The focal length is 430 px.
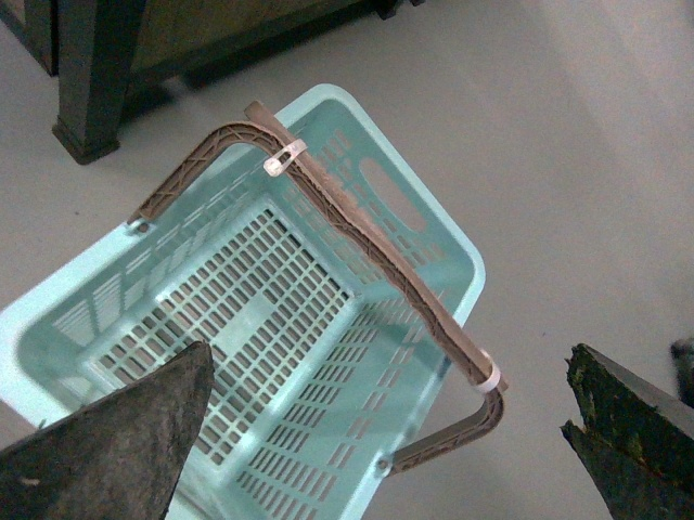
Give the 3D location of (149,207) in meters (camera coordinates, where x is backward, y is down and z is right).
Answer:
(-0.286, -0.039, -0.131)

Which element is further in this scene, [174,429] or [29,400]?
[29,400]

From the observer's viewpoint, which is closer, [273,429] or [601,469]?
[601,469]

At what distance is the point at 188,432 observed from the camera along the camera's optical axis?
8.3 centimetres

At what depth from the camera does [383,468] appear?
1.158 ft

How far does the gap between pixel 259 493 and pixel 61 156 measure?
0.414m

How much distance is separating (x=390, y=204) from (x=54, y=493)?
1.555 ft

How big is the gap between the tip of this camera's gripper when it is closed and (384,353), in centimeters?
39.0

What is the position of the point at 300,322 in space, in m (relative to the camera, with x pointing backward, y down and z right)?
(-0.571, 0.075, -0.060)

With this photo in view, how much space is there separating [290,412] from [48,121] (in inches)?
16.65

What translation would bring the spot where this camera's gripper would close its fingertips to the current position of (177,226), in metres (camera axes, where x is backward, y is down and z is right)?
(-0.258, -0.054, -0.150)

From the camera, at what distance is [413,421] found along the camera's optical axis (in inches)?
14.68

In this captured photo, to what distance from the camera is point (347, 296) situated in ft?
2.024

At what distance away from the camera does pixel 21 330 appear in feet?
0.853

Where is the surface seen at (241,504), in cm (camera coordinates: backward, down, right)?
(-42.9, 23.8, -10.5)

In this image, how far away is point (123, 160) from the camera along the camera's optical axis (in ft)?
1.628

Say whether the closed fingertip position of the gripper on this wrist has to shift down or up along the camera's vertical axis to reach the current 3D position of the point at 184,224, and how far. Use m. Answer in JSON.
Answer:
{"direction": "up", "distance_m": 0.057}

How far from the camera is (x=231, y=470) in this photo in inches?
18.74

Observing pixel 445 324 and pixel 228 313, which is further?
pixel 228 313

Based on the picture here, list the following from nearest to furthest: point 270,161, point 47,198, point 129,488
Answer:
point 129,488, point 270,161, point 47,198

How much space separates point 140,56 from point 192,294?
25.5cm

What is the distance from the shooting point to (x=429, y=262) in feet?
1.744

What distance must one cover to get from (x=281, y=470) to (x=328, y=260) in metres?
0.273

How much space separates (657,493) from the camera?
0.233 ft

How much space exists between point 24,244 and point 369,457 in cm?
39.7

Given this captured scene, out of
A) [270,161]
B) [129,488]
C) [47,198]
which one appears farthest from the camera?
[47,198]

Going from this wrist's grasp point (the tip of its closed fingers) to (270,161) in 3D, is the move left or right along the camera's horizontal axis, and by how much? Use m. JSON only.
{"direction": "left", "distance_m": 0.052}
